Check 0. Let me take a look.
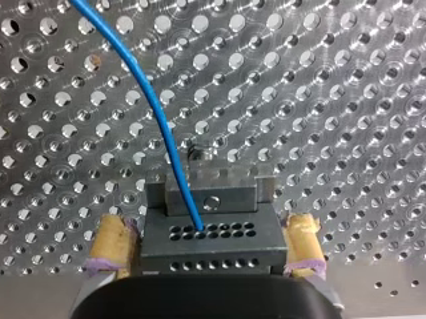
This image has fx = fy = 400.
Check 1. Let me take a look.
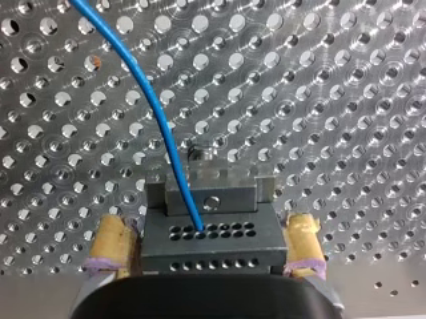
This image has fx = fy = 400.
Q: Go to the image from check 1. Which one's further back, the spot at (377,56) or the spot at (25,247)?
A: The spot at (25,247).
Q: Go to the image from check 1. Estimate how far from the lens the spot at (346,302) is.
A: 13.0in.
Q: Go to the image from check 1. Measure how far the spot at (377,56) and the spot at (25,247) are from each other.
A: 10.4in.
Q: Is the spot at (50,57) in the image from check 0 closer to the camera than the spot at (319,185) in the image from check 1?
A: Yep.
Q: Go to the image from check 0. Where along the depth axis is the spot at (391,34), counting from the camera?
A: 9.2in.
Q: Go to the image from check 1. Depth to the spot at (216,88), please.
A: 9.6in.
